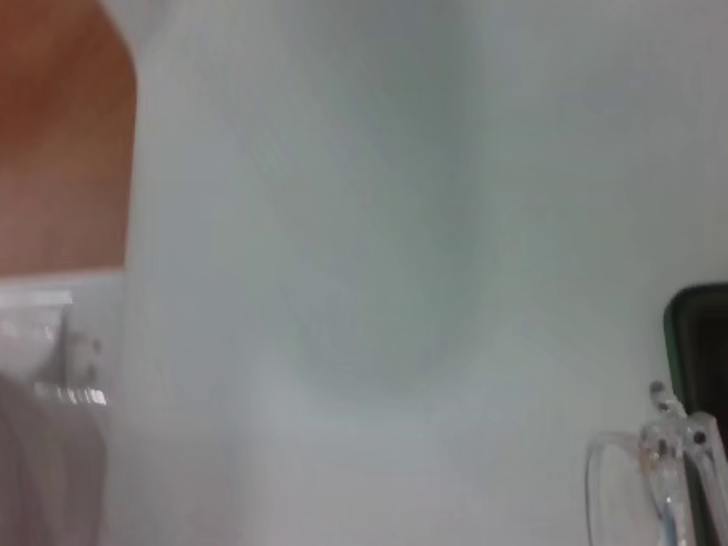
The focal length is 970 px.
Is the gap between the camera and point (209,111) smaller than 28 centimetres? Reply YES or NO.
NO
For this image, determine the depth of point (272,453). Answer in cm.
32.5 centimetres
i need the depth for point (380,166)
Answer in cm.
34.7 centimetres
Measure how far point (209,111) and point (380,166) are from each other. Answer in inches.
2.6 inches
